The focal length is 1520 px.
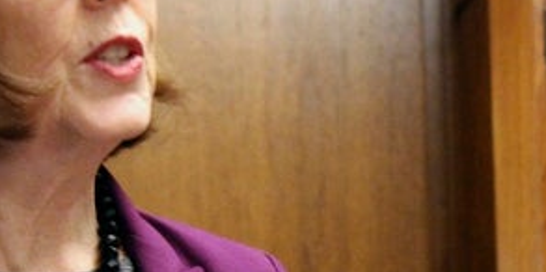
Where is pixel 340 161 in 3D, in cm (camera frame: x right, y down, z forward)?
(14, 5, 322)

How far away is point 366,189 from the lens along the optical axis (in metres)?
3.22

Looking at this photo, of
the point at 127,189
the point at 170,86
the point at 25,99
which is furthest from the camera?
the point at 127,189

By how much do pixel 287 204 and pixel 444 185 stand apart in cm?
33

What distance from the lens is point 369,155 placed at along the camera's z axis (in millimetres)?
3224

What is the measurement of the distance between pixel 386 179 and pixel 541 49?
1.81 ft

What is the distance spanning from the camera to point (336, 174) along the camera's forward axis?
3.22m

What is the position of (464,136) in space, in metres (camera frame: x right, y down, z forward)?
(0.40, 0.00, 3.19)

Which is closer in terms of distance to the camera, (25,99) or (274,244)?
(25,99)

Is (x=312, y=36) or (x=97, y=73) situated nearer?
(x=97, y=73)

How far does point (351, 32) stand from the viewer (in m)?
3.23

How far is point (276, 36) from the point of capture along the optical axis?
3.22 metres

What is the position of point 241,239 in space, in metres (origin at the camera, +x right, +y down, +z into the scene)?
(-0.07, 0.22, 3.19)

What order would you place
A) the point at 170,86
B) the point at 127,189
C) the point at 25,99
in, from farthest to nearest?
the point at 127,189
the point at 170,86
the point at 25,99

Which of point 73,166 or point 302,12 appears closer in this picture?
point 73,166

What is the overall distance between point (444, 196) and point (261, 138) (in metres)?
0.40

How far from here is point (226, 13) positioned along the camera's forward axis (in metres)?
3.20

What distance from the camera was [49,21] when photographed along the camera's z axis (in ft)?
4.77

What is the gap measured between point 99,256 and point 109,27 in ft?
0.87

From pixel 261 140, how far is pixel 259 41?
0.21 m

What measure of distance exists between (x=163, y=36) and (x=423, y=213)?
66 cm

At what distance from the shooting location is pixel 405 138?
3.23 meters

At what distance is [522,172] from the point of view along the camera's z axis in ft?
9.22
